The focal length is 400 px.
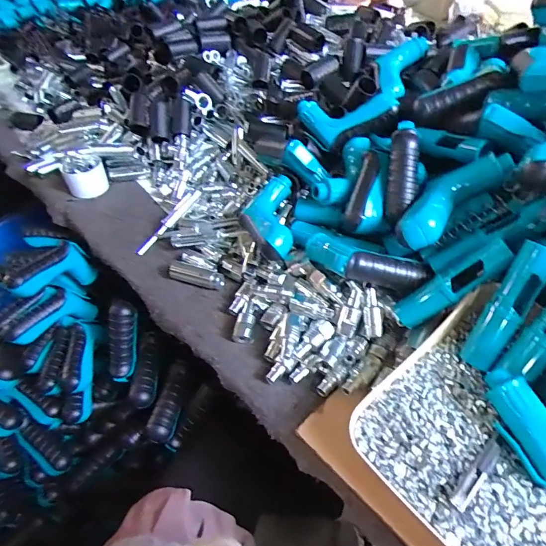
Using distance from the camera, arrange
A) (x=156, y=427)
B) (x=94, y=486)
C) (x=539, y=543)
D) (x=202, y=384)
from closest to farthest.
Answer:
(x=539, y=543), (x=156, y=427), (x=202, y=384), (x=94, y=486)

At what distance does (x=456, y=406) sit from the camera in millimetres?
341

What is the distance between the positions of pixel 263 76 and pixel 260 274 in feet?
1.430

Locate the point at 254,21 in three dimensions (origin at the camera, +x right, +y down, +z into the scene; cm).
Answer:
(-3.6, -50.3, 79.7)

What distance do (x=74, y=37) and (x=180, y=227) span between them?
2.869 ft

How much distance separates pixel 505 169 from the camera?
1.316 feet

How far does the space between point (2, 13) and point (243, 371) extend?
1382 mm

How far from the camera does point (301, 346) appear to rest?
0.423m

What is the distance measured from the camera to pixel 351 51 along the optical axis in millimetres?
681

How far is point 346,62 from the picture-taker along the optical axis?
686 mm

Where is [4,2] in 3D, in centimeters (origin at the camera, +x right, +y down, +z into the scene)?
(-82.0, -82.6, 121.8)

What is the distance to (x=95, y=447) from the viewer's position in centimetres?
69.1

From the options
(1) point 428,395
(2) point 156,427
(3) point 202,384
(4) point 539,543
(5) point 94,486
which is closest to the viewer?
(4) point 539,543

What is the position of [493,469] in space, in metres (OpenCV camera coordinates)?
(0.167, 0.150, 0.303)

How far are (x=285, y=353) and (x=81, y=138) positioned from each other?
0.607 m

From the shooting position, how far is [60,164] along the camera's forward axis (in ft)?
2.233

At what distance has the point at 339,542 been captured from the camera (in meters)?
0.788

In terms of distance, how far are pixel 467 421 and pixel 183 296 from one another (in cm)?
35.5

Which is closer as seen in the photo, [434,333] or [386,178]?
[434,333]

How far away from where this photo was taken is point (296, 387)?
41.4 centimetres

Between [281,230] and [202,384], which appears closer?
[281,230]

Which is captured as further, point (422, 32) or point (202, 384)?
point (422, 32)

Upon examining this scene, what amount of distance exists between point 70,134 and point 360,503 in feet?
2.491
